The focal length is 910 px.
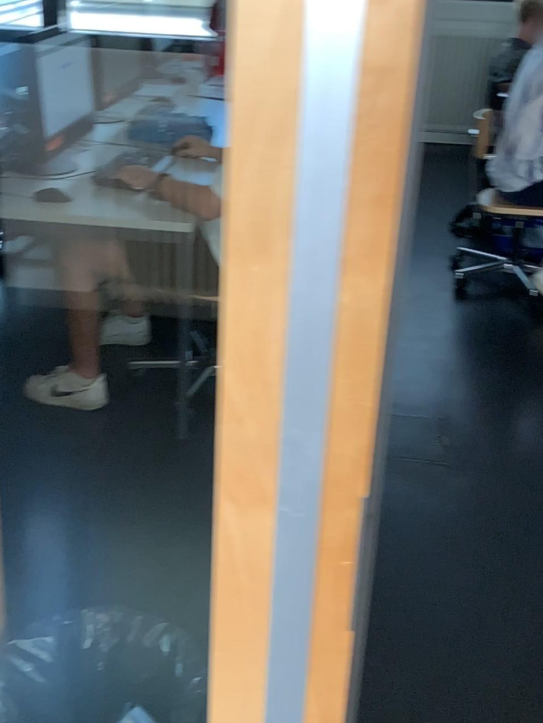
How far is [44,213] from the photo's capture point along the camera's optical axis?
2.71 meters

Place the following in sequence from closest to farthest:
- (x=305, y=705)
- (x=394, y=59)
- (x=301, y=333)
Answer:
(x=394, y=59) < (x=301, y=333) < (x=305, y=705)

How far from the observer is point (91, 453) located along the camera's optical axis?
111 inches

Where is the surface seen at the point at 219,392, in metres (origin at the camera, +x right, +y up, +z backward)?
(-0.04, -0.03, -0.74)

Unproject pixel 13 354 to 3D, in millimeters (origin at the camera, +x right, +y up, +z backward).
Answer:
(-794, 22, -2791)

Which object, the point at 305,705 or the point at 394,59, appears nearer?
the point at 394,59

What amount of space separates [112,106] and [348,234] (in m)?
3.59

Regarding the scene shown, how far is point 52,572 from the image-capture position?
86.7 inches

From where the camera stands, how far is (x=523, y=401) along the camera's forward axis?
3.26 meters

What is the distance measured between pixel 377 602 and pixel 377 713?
13.2 inches

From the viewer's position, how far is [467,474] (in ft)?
9.26

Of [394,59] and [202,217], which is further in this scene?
[202,217]

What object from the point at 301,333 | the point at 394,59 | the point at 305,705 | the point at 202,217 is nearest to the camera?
the point at 394,59

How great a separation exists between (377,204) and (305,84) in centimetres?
10

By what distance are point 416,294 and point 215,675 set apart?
3.44 metres

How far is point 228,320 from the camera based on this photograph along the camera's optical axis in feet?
2.26

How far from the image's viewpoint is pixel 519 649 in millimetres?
2167

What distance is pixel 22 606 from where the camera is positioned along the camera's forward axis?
5.61 feet

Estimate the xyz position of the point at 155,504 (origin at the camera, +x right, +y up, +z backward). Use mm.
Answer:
(-329, -403, -2601)

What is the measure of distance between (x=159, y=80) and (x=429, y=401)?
2116 mm

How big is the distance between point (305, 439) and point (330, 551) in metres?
0.12

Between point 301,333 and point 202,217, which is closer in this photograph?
point 301,333

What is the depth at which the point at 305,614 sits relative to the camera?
2.70ft
